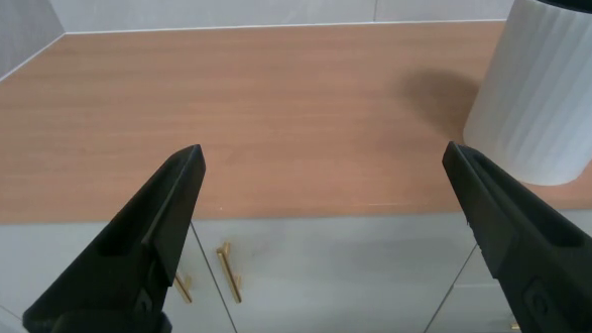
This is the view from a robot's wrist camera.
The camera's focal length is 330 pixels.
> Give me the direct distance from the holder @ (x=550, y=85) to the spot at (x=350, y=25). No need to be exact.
roughly 61 centimeters
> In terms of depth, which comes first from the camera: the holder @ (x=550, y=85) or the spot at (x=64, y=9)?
The holder @ (x=550, y=85) is closest.
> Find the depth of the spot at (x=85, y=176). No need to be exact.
I'd estimate 44 centimeters.
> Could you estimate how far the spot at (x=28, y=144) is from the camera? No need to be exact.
I'd estimate 49 centimeters.
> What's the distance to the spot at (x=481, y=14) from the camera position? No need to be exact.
Roughly 84 centimeters.
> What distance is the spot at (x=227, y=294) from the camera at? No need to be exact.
57 centimeters or so.
